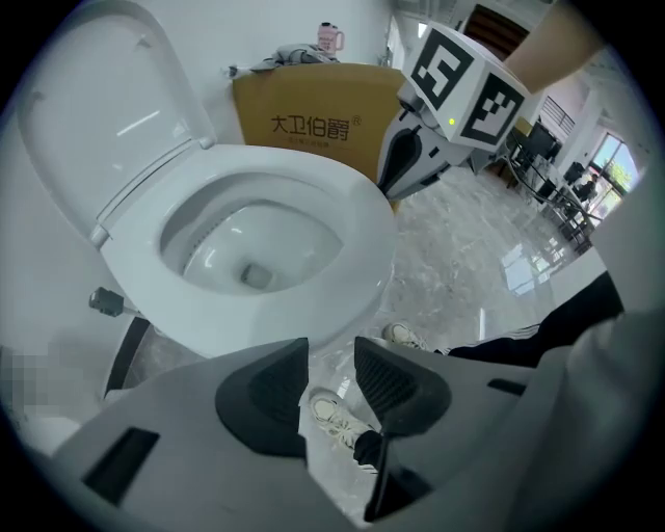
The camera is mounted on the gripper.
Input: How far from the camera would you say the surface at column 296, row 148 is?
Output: 581 mm.
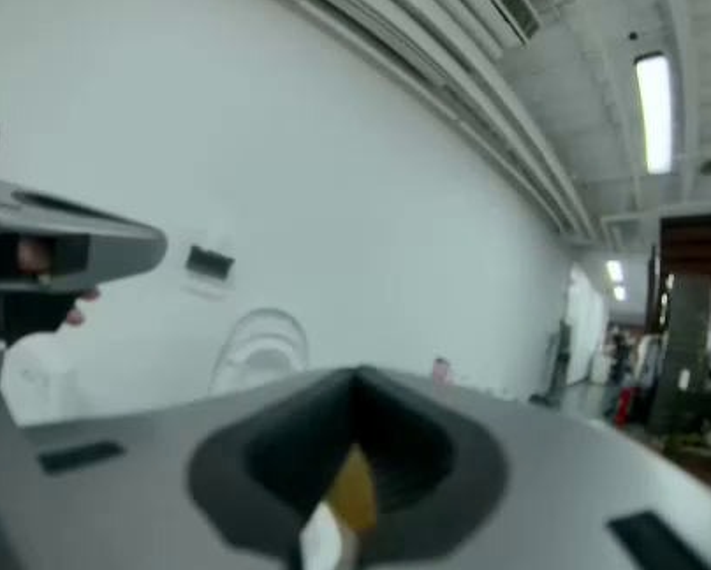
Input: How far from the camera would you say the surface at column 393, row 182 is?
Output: 1452 mm.
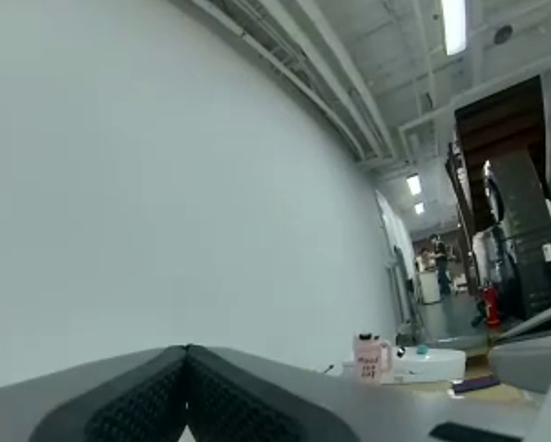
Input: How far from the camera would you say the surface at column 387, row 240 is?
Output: 4050 mm.
